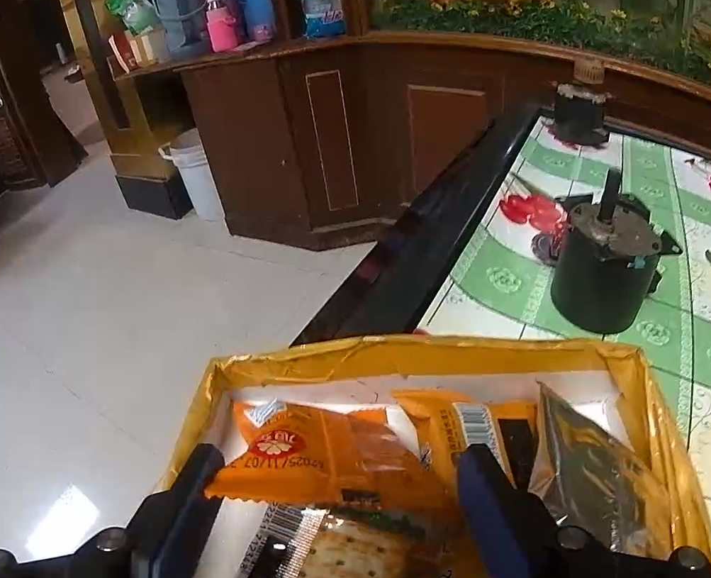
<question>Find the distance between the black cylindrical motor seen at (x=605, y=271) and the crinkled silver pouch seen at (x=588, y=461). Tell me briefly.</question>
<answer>Looks like 11.2 cm.</answer>
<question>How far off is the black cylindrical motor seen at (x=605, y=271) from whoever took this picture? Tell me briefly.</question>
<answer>Depth: 19.6 cm.</answer>
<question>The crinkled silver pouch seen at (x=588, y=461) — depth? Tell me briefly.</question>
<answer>12.0 cm or so.</answer>
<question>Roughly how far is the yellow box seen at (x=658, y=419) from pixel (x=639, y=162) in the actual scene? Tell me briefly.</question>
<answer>I'd say 35.4 cm.</answer>
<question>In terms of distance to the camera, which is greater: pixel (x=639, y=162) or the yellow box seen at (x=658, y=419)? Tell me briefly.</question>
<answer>The more distant is pixel (x=639, y=162).</answer>
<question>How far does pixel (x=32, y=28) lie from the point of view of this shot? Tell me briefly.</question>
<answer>It's about 245.4 cm away.</answer>
